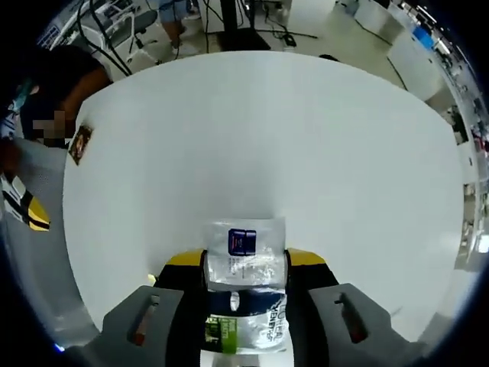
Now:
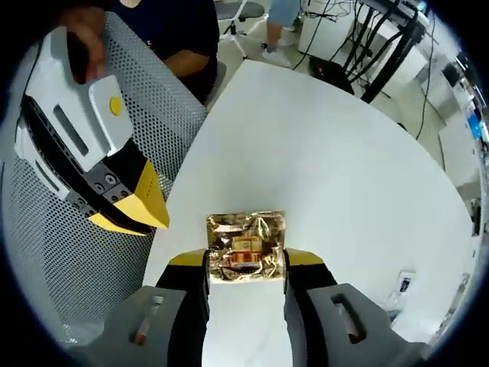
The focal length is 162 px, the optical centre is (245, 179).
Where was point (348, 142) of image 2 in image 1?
[114, 121]
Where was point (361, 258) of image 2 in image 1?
[131, 211]
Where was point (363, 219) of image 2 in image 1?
[122, 175]
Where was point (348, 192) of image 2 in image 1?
[110, 160]
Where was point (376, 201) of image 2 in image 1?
[133, 153]
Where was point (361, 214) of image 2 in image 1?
[120, 172]
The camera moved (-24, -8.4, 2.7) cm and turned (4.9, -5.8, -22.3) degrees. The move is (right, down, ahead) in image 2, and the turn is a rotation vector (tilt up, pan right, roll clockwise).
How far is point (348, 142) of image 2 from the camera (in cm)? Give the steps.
Match in image 1: (114, 121)
Lens distortion: too large to triangulate
Depth ≈ 15.4 cm
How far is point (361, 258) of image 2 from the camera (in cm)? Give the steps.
Match in image 1: (131, 211)
Lens distortion: too large to triangulate
Depth ≈ 12.5 cm
